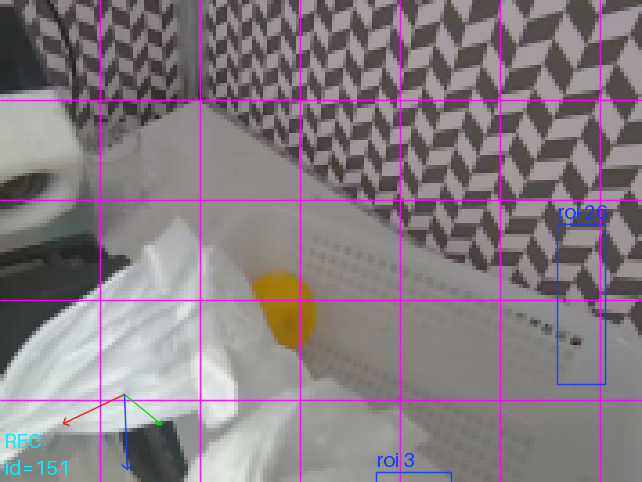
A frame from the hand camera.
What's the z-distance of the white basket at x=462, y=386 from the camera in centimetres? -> 59.0
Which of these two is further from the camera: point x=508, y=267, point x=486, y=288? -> point x=508, y=267
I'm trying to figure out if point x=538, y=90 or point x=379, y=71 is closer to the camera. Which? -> point x=538, y=90
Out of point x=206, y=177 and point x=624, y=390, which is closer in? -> point x=624, y=390
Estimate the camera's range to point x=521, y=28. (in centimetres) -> 57.8
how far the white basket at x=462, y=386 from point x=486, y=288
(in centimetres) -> 9.2
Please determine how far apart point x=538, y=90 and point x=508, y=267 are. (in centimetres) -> 16.3
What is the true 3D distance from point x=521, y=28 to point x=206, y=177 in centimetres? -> 37.7
